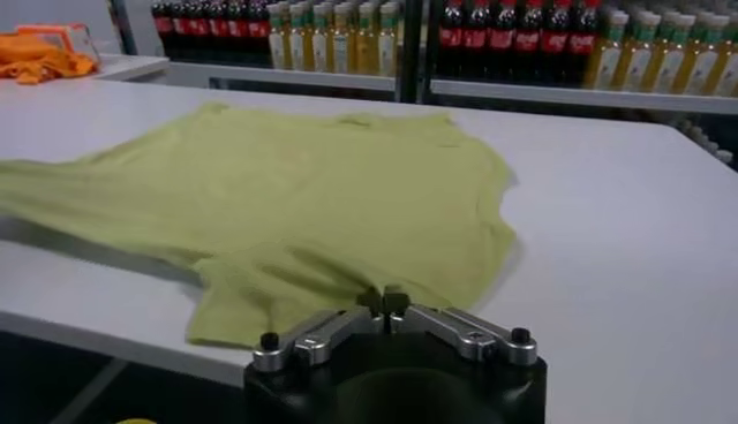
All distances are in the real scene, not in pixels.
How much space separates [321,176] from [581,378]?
323 millimetres

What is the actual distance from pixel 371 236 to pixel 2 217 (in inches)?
14.62

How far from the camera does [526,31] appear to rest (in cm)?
105.4

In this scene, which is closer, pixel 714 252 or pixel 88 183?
pixel 714 252

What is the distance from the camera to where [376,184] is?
43.8 cm

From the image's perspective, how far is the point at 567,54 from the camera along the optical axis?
1.060 m

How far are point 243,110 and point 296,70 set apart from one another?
0.677 meters

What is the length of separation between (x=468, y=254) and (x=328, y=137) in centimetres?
29.1

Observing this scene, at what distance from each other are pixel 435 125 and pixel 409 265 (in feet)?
1.139

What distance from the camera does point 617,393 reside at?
0.235 m

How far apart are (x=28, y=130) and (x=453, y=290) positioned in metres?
0.693

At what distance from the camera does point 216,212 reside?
0.381 metres

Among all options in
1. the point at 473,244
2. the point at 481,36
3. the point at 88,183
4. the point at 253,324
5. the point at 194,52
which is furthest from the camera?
the point at 194,52

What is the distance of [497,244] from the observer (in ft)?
1.162

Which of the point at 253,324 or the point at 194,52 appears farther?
the point at 194,52

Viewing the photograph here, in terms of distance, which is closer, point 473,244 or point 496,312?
point 496,312

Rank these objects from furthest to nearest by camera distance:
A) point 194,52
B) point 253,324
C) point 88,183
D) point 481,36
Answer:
point 194,52
point 481,36
point 88,183
point 253,324

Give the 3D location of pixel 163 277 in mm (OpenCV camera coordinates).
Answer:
(-173, 50, 314)

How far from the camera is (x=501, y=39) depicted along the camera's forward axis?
3.544ft

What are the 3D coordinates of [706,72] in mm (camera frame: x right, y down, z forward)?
(874, -379, 997)

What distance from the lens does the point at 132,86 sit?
80.1 centimetres

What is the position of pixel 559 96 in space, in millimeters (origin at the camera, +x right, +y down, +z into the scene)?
(534, -345, 1090)

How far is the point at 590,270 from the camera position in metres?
0.333
